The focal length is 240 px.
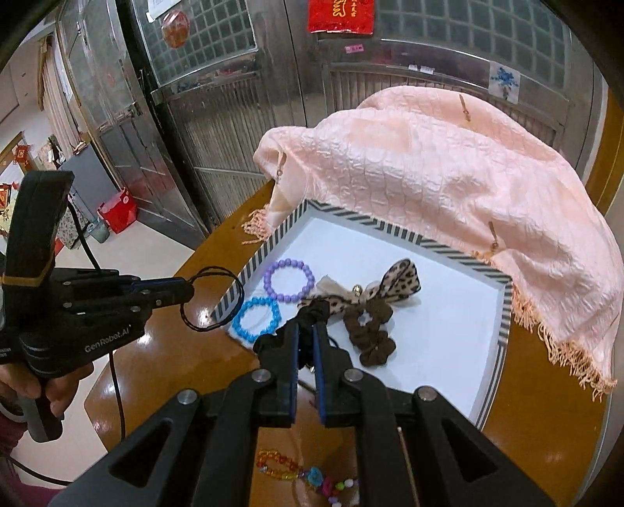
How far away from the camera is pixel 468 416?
0.581ft

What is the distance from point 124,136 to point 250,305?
1.81m

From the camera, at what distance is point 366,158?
0.30 m

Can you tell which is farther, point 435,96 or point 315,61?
point 315,61

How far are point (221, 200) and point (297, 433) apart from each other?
4.143 feet

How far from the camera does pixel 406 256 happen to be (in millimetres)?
310

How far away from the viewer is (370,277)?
0.990ft

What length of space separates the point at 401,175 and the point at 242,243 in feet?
0.86

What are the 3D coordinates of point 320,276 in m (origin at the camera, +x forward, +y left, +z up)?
(0.314, -0.025, -0.013)

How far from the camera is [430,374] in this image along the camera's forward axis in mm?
218

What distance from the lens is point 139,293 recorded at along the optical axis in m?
0.14

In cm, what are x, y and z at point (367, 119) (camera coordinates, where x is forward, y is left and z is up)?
(35.4, -11.6, 26.0)

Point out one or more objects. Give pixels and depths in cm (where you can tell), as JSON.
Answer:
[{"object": "blue bead bracelet", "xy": [256, 316]}, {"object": "brown scrunchie", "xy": [371, 308], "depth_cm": 25.6}]

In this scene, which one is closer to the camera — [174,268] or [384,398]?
[384,398]

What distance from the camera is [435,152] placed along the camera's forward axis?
0.948 ft

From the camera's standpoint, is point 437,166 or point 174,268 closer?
point 437,166

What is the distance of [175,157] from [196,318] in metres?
1.15

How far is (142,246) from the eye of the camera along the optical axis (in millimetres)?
1742
